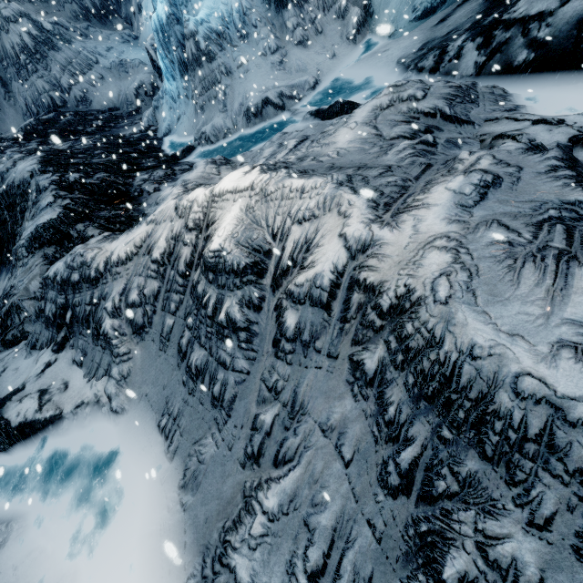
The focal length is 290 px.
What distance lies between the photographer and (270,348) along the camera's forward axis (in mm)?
3438

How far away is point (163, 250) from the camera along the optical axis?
5195 mm

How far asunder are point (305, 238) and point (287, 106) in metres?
8.02

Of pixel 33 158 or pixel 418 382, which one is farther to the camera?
pixel 33 158

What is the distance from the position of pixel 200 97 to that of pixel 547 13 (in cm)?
1026

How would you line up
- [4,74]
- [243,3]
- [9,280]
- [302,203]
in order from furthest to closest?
[4,74]
[243,3]
[9,280]
[302,203]

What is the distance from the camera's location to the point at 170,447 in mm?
4020

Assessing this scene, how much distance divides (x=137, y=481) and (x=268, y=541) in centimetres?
262

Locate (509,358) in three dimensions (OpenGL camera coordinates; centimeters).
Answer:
(132, -40, -176)

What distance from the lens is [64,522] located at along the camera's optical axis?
4410 millimetres

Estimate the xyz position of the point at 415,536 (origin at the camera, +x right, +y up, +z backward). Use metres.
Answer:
(0.83, -1.64, -1.95)

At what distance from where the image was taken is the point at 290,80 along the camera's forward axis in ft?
32.0

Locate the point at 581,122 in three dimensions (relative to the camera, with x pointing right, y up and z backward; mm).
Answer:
(4028, 2346, -4047)

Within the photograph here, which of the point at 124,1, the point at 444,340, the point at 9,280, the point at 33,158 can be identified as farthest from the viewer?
the point at 124,1

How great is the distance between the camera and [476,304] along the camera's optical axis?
2.01m

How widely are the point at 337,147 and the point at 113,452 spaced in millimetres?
6359

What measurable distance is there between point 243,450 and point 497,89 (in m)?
7.37

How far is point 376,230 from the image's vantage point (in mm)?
2959

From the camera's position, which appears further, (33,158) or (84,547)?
(33,158)

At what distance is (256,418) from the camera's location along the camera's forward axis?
3.25m

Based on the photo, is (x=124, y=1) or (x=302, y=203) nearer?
(x=302, y=203)

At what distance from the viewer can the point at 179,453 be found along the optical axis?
3.91 metres

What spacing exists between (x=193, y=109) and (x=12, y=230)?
312 inches
